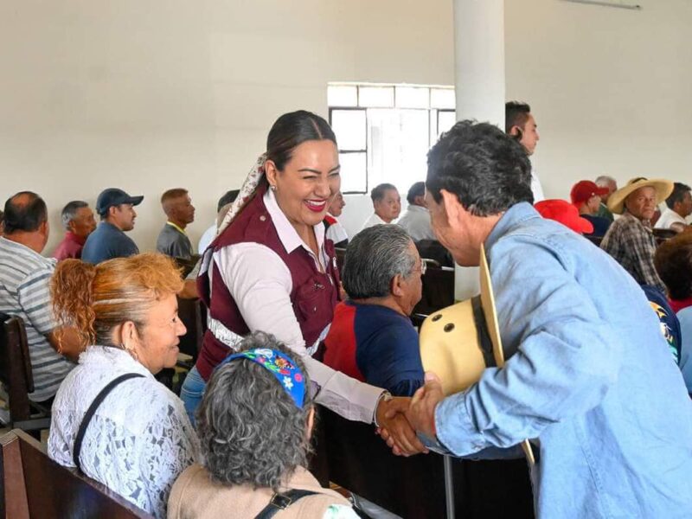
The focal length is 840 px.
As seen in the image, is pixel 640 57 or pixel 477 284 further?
pixel 640 57

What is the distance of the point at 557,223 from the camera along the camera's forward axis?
1.44 m

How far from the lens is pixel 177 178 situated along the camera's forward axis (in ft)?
28.6

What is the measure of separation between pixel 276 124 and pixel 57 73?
21.3 feet

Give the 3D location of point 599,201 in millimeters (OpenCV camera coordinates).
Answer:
(2763, -636, 9164)

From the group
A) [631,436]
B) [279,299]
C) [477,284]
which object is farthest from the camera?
[477,284]

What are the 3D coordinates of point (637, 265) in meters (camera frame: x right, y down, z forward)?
(1.70, 0.04, 4.91)

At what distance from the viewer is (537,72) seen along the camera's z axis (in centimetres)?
1100

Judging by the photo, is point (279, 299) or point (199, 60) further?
point (199, 60)

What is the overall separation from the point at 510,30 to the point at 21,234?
320 inches

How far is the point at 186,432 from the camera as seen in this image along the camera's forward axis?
1799mm

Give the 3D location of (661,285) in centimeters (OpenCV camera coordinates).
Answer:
(175, 15, 466)

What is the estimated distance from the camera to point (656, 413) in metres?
1.37

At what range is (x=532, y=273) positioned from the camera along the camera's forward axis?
1.32m

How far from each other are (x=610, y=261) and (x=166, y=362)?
1100 mm

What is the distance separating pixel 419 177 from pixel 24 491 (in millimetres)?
8811

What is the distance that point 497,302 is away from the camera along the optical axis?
54.1 inches

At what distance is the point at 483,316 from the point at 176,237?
615cm

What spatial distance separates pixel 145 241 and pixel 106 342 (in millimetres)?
6810

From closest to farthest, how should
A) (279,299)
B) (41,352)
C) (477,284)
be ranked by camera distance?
(279,299)
(41,352)
(477,284)

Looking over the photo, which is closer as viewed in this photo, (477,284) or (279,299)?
(279,299)

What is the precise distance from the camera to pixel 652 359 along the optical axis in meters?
1.38

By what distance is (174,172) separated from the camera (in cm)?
870
